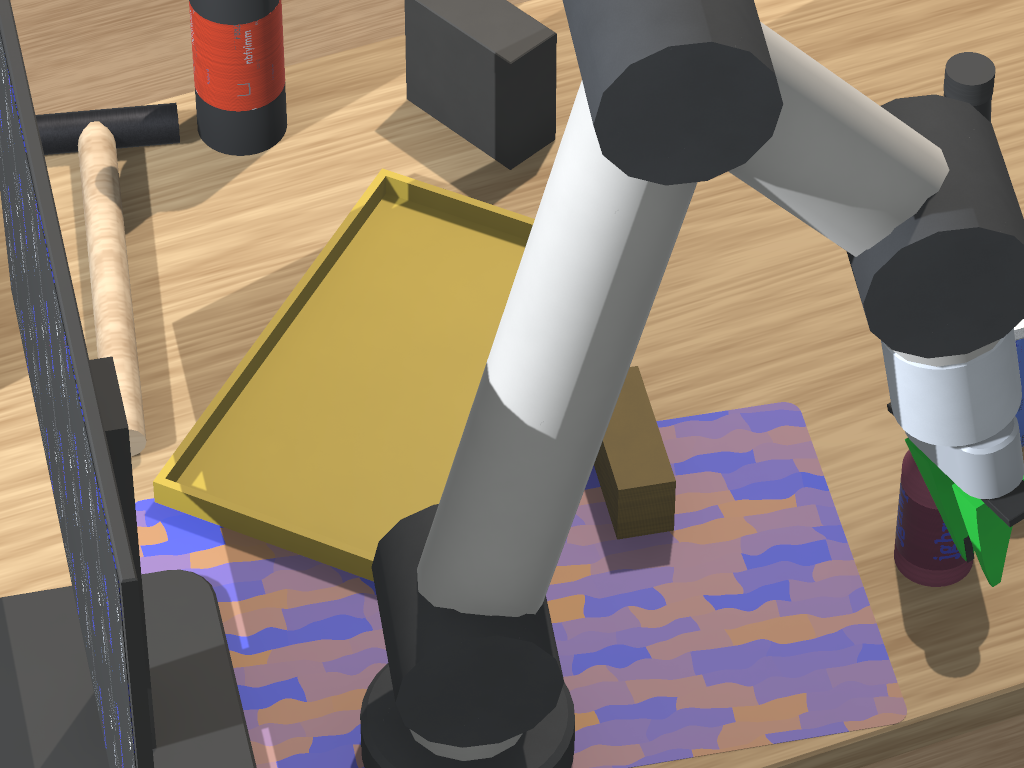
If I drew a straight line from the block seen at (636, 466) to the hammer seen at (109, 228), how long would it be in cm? 41cm
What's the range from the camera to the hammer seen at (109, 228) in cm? 288cm
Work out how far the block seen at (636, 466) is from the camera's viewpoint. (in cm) 271cm
